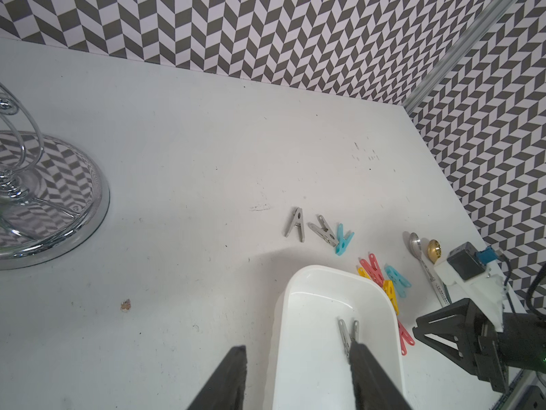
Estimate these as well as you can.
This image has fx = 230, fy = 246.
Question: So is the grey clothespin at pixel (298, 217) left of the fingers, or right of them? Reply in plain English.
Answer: Right, as far as I can tell.

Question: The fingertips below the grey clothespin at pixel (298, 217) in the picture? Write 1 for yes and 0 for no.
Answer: 1.

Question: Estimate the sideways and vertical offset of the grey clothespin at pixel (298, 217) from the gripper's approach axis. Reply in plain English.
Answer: Move the gripper 22 mm to the right and 88 mm down.

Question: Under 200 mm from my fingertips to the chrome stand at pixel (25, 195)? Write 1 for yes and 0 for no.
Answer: 0

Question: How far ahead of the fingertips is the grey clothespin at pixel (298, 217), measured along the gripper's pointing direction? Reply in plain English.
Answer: 294 mm from the fingertips.

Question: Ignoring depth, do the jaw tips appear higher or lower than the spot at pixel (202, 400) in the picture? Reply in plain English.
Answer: The jaw tips are higher in the picture.

